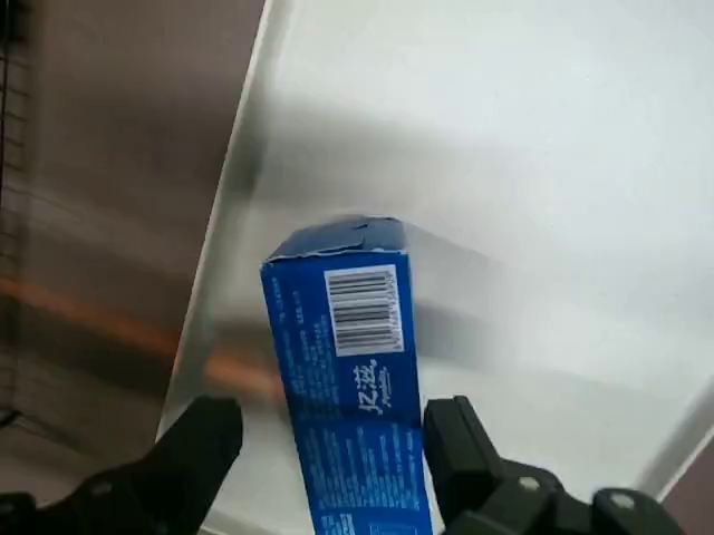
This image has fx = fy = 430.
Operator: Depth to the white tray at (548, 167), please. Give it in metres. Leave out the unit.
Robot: 0.191
